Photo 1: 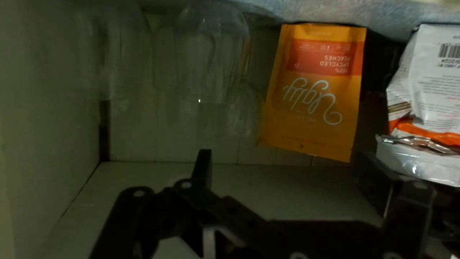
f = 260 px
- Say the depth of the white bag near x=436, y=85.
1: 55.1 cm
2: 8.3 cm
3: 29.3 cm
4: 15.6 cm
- 3
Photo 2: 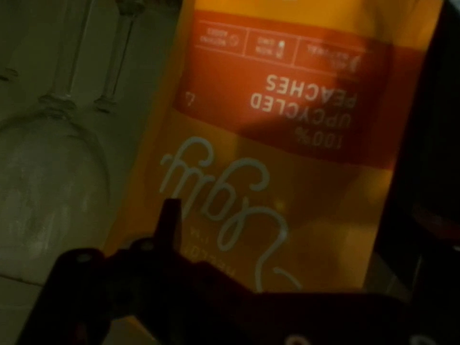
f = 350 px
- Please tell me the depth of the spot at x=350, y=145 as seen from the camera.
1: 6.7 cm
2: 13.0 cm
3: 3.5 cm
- 2
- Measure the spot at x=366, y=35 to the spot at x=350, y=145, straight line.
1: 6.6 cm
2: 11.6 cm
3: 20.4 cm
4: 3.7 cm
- 4
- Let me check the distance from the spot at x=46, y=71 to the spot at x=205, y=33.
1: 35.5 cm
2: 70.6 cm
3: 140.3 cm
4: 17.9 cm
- 4
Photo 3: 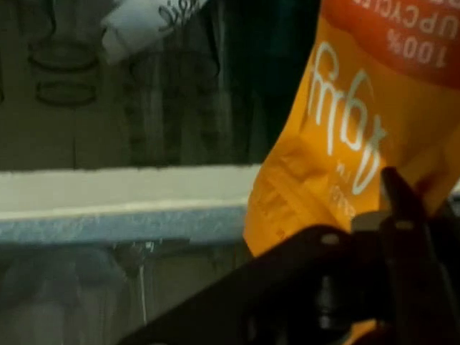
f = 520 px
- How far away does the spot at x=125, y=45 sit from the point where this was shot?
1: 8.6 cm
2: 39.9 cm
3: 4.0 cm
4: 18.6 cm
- 2
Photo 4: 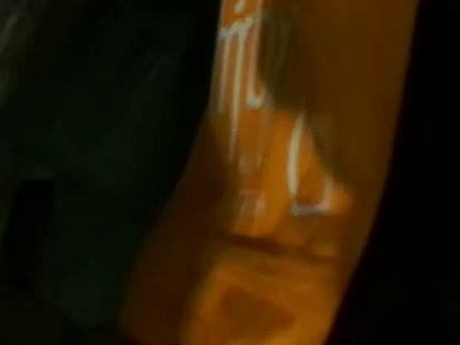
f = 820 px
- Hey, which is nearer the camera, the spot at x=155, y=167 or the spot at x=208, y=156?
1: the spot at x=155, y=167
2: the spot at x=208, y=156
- 2
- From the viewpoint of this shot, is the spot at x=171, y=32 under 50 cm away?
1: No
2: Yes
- 2
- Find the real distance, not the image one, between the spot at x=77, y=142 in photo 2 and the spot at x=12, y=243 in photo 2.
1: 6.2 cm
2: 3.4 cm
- 1
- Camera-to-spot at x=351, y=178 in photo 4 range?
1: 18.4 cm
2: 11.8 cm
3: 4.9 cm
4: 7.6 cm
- 1
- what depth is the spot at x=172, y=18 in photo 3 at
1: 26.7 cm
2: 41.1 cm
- 2
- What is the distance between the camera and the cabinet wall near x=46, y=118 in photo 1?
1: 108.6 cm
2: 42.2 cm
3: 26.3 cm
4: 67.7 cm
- 3
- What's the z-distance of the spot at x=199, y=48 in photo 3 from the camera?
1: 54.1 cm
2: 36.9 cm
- 1
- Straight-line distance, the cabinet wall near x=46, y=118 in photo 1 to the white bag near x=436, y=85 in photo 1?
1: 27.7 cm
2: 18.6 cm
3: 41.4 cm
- 3
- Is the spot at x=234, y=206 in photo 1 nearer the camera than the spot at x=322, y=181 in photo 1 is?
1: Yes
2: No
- 1
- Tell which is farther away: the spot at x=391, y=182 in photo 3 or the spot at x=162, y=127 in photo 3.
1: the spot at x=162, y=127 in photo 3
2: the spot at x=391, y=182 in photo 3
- 1
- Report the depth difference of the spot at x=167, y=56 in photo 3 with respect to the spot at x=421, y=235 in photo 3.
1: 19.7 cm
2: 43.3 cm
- 2
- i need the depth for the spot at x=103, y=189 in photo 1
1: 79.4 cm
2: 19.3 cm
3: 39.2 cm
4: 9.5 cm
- 3
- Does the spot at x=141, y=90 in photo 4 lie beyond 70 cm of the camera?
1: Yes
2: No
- 2
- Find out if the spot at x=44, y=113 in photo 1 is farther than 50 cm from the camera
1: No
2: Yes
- 1
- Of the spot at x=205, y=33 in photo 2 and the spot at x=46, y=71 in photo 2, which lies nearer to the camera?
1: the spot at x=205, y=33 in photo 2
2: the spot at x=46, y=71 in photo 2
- 1
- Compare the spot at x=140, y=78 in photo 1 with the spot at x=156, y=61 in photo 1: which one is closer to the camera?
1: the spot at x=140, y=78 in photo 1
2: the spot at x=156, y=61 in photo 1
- 2
